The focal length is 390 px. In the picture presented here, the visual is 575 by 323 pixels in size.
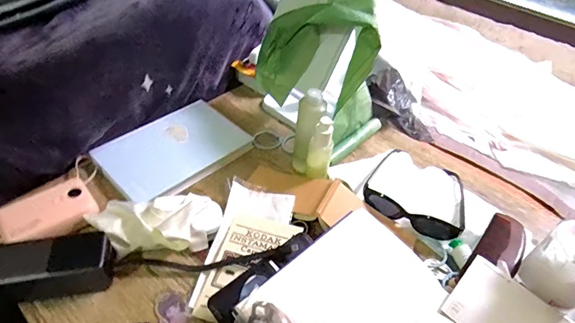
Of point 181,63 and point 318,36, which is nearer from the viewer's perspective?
point 318,36

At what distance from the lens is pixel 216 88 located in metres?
0.76

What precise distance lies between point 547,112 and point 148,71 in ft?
3.26

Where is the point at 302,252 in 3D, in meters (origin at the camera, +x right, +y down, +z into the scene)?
(0.018, 0.109, 0.466)

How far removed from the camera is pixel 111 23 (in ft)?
1.82

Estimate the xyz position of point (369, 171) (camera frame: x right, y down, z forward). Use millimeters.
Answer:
(126, 15, 599)

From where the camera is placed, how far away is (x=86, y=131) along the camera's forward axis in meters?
0.57

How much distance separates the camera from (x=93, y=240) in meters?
0.45

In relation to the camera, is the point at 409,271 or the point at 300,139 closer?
the point at 409,271

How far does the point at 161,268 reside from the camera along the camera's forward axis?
0.47 meters

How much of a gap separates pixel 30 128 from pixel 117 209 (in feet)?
0.53

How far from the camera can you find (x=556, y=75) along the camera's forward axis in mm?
1072

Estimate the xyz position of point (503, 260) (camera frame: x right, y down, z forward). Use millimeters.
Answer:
(272, 125, 488)

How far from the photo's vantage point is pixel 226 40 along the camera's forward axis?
2.328 ft

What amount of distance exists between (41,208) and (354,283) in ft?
1.33

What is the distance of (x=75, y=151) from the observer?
576 millimetres

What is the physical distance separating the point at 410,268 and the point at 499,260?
0.11 m

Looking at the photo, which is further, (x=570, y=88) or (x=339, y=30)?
(x=570, y=88)

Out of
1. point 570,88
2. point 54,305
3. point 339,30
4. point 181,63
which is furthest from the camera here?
point 570,88

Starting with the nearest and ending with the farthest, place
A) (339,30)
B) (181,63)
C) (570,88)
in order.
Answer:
1. (339,30)
2. (181,63)
3. (570,88)

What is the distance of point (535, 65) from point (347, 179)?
83.3 centimetres

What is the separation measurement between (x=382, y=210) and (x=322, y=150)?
12.0 centimetres

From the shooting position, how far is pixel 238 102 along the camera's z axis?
2.399 feet
